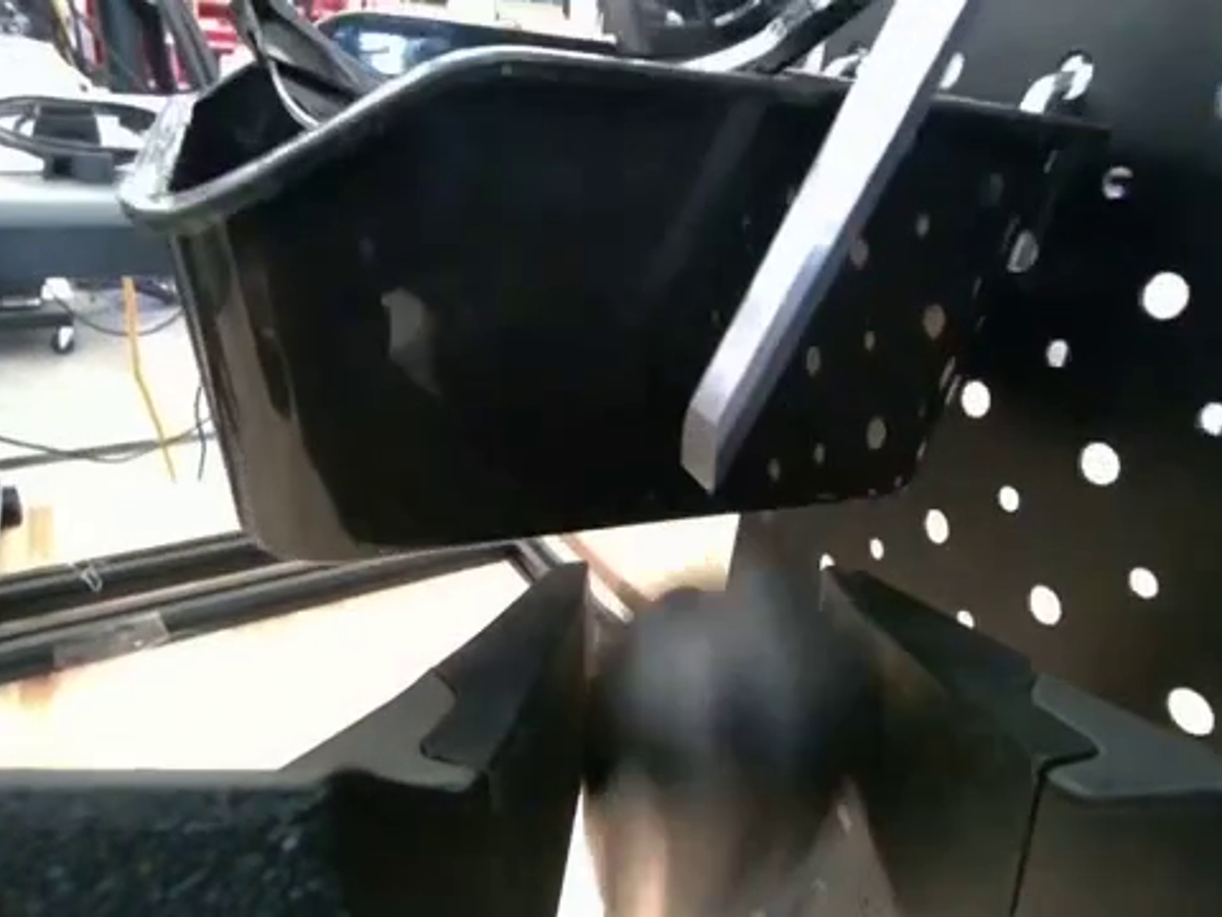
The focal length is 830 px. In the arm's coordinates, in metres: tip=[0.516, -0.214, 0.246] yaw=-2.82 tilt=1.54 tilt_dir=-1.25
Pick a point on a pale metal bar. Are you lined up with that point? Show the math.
Pale metal bar: at (828, 230)
Spot straight below the gripper: (714, 605)
Gap right in the picture ≈ 0.005 m
Gap up in the picture ≈ -0.011 m (measured parallel to the ground, though from here the point appears above the landing spot)
Picture right, in the arm's axes = (cos(yaw), sin(yaw)) = (cos(-2.82), sin(-2.82)) = (-0.949, -0.316)
Picture up, in the arm's axes = (-sin(yaw), cos(yaw)) = (0.316, -0.949)
Move = gap right · picture right + gap up · picture up = 0.005 · (-0.949, -0.316) + (-0.011) · (0.316, -0.949) = (-0.008, 0.009) m
Target = tip + move = (0.516, -0.214) + (-0.008, 0.009) = (0.508, -0.205) m
Distance to move = √((-0.008)² + 0.009²) = 0.012 m
Lined up (within 0.02 m)? 0.012 < 0.02, so yes
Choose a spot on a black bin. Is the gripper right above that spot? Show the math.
Black bin: at (495, 306)
Spot straight below the gripper: (714, 605)
Gap right in the picture ≈ -0.028 m
Gap up in the picture ≈ -0.013 m (measured parallel to the ground, though from here the point appears above the landing spot)
Picture right, in the arm's axes = (cos(yaw), sin(yaw)) = (cos(-2.82), sin(-2.82)) = (-0.949, -0.316)
Picture up, in the arm's axes = (-sin(yaw), cos(yaw)) = (0.316, -0.949)
Move = gap right · picture right + gap up · picture up = -0.028 · (-0.949, -0.316) + (-0.013) · (0.316, -0.949) = (0.022, 0.021) m
Target = tip + move = (0.516, -0.214) + (0.022, 0.021) = (0.538, -0.193) m
Distance to move = √(0.022² + 0.021²) = 0.030 m
Lined up (within 0.02 m)? 0.030 ≥ 0.02, so no
